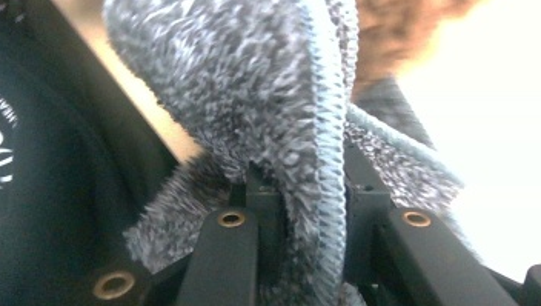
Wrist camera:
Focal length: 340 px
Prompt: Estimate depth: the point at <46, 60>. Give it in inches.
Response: I'd say 7.7 in.

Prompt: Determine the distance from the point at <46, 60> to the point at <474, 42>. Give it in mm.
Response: Somewhere around 243 mm.

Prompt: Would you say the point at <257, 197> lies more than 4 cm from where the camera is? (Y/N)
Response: Y

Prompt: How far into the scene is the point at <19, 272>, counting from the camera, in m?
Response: Estimated at 0.168 m.

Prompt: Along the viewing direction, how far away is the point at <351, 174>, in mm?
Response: Somewhere near 83 mm.

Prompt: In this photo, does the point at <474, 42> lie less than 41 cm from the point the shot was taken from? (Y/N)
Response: Y

